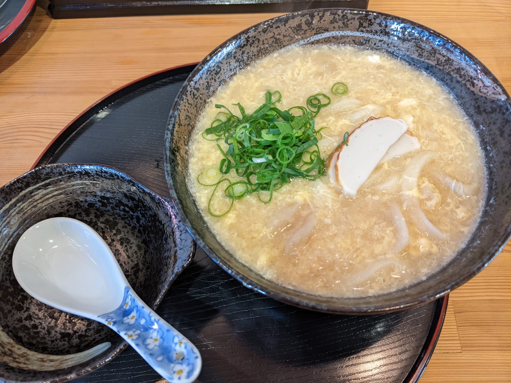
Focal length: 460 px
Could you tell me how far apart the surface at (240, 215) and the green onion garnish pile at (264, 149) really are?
0.041 m
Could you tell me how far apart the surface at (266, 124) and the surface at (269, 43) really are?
0.072 m
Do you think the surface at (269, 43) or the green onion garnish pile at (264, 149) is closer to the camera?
The green onion garnish pile at (264, 149)
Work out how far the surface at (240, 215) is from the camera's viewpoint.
0.262 m
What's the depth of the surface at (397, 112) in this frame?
0.293 m
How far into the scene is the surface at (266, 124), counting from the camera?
0.274 m
